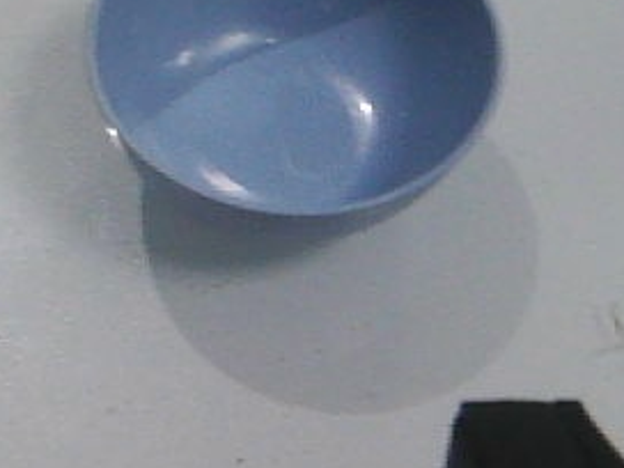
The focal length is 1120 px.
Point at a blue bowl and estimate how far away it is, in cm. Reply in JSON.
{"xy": [297, 49], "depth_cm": 42.4}
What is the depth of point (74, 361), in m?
0.36
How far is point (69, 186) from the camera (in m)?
0.40
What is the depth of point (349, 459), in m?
0.35
